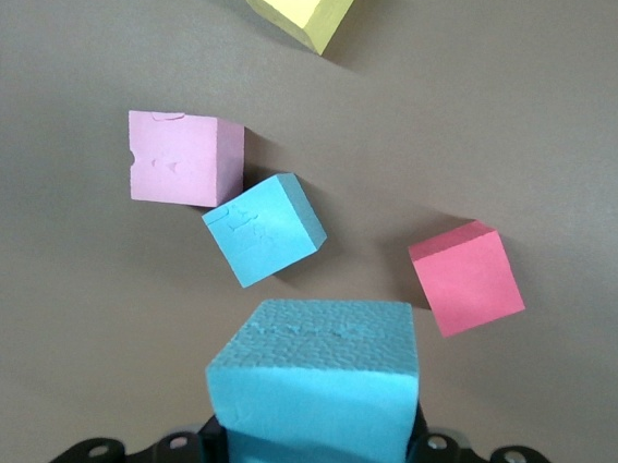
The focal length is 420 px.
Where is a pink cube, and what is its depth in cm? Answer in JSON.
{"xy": [181, 157], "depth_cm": 28.4}
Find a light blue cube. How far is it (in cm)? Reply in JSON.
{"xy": [315, 397], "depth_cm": 11.5}
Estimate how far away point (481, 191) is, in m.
0.330
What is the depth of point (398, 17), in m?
0.309
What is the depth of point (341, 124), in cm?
32.8
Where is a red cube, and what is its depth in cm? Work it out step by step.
Position in the image: (467, 279)
Opposite edges: (425, 295), (508, 261)
Apparent size = √((508 − 425)² + (295 − 261)²) = 90 px
Real size ≈ 6.0 cm
Distance from the camera = focal length × real size / apparent size = 420 × 6.0 / 90 = 28.0 cm
